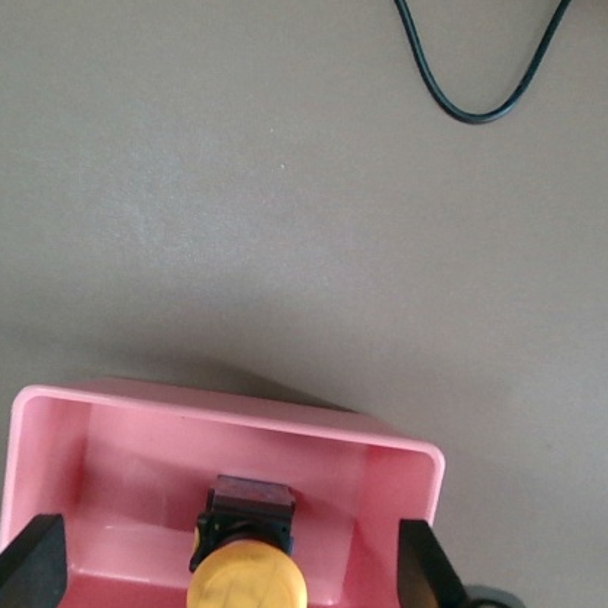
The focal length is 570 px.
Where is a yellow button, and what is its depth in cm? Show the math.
Location: (246, 598)
Edges: (187, 599), (306, 599)
Size in the image = 306 - 187 = 119 px
True size ≈ 3.8 cm
Distance from the camera = focal length · true size / size in the image = 570 · 3.8 / 119 = 18.2 cm
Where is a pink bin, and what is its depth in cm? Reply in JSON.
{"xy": [116, 455], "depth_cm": 25.7}
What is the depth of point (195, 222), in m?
0.253
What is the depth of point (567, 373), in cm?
26.9
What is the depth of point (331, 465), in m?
0.264
